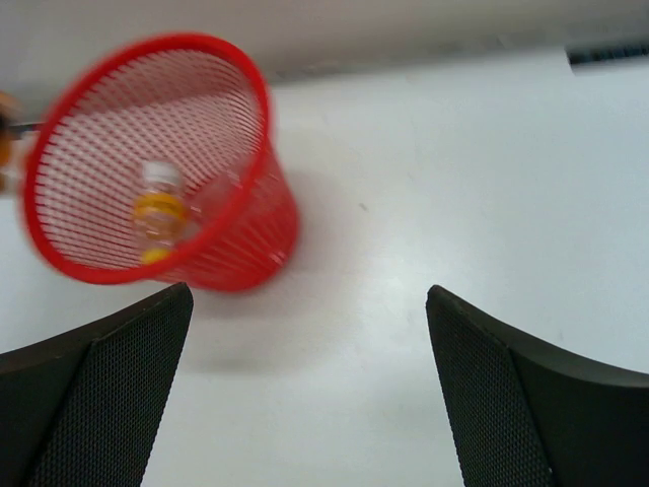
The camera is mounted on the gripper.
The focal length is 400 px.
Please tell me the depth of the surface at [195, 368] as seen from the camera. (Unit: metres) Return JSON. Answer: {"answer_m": 0.500}
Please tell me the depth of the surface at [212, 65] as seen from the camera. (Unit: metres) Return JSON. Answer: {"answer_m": 0.396}
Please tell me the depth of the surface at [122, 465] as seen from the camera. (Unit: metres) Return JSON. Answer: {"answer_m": 0.102}
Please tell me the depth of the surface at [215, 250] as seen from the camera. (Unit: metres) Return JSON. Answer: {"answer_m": 0.347}
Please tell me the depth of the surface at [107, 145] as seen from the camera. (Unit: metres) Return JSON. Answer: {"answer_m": 0.460}
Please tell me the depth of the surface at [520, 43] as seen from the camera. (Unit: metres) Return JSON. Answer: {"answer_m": 0.537}
